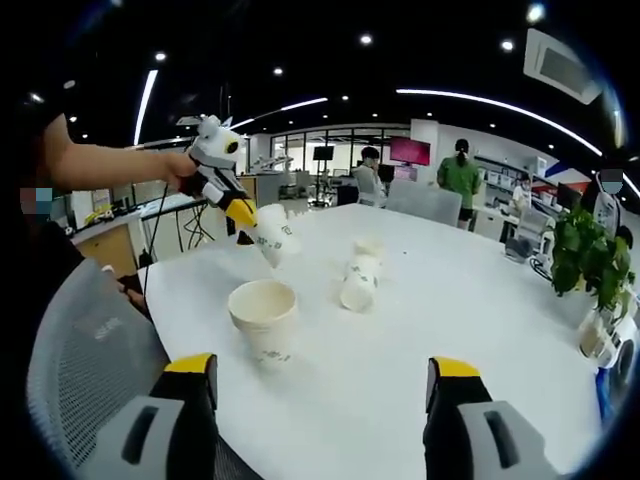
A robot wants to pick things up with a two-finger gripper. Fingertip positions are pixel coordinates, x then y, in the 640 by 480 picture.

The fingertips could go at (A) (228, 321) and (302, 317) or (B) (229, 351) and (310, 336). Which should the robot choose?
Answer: A

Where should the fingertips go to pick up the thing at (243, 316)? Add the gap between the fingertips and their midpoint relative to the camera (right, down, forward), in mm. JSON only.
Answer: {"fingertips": [[227, 322], [302, 312]], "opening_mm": 90, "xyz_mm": [-64, 69, 231]}

